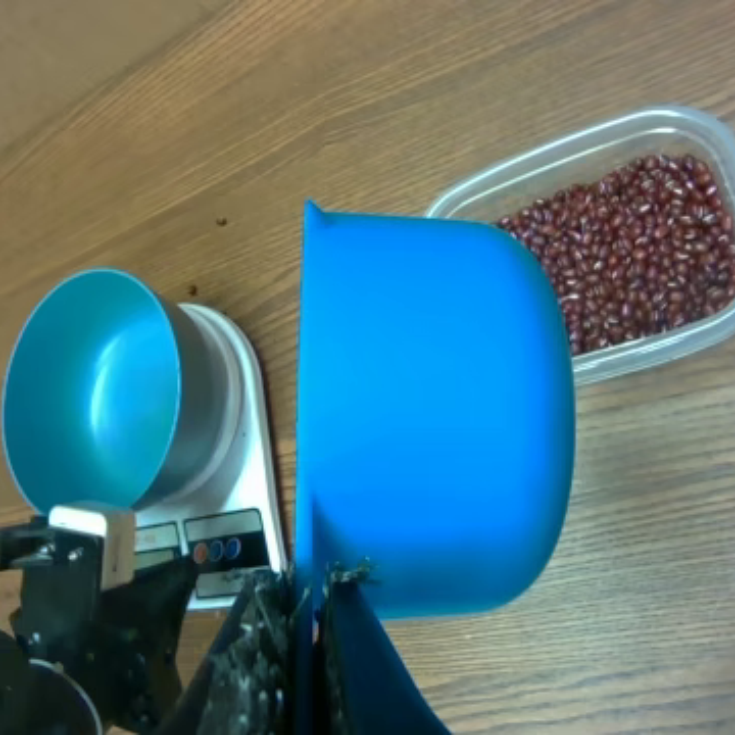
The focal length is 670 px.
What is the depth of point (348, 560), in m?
0.088
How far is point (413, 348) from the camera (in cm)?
9.0
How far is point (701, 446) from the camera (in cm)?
33.6
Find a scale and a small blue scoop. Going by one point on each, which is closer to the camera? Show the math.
Scale: pixel (213, 523), depth ≈ 45.7 cm
Small blue scoop: pixel (435, 380), depth ≈ 9.0 cm
Comparison: 9.0 < 45.7
Closer to the camera: small blue scoop
